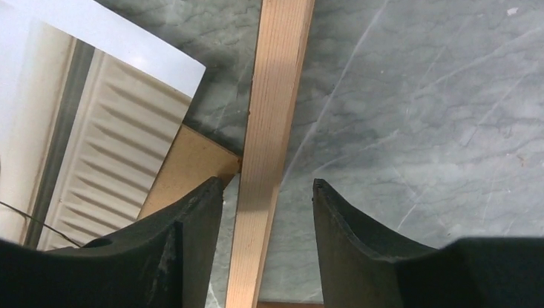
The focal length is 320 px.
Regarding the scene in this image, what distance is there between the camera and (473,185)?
17.3 centimetres

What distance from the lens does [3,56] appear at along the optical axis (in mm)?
122

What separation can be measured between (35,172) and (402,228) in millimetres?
191

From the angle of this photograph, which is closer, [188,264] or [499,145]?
[188,264]

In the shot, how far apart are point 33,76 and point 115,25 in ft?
0.135

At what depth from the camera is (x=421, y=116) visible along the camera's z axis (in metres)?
0.150

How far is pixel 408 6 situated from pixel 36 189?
0.603 feet

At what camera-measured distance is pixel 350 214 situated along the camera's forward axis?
99mm

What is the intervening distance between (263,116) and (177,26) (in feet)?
0.162

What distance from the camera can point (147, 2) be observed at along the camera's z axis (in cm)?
12.2

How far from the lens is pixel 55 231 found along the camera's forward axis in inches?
6.54

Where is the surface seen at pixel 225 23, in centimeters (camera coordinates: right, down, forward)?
(-1.8, -5.2, 12.7)

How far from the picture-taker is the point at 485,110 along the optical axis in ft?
0.493

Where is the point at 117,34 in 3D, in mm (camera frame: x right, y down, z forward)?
(-56, -44, 117)

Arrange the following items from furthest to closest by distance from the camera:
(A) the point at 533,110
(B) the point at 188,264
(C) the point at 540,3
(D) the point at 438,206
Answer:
(D) the point at 438,206 > (A) the point at 533,110 > (C) the point at 540,3 > (B) the point at 188,264

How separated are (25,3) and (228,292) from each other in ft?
0.517

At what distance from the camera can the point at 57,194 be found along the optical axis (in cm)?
15.5

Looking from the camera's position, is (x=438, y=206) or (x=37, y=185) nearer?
(x=37, y=185)

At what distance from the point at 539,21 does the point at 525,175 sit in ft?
0.272

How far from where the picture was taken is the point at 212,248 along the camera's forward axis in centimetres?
12.8

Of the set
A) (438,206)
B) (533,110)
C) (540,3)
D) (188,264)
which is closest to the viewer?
(188,264)

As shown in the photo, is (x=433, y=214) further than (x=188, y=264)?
Yes

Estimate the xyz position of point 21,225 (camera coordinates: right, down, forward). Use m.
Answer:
(-0.126, 0.036, 0.164)
